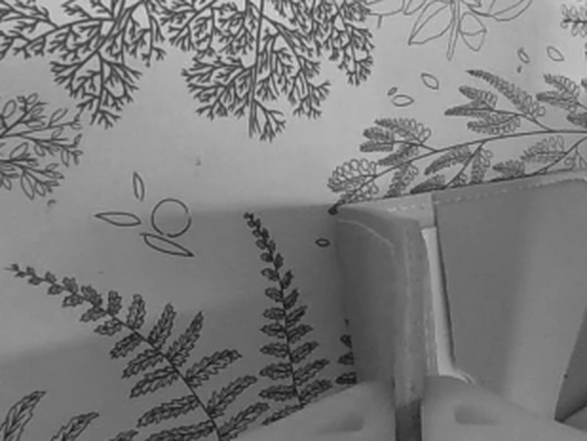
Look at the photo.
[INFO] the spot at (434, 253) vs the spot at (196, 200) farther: The spot at (434, 253).
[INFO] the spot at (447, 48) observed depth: 17.9 cm.
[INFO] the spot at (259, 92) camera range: 15.4 cm.
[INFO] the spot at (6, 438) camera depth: 13.1 cm.
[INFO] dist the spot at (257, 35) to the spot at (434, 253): 6.4 cm.
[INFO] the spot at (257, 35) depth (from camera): 15.4 cm.
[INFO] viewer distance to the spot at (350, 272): 15.9 cm.
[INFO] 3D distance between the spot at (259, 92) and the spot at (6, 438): 7.6 cm.
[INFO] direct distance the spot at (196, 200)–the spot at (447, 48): 7.6 cm.
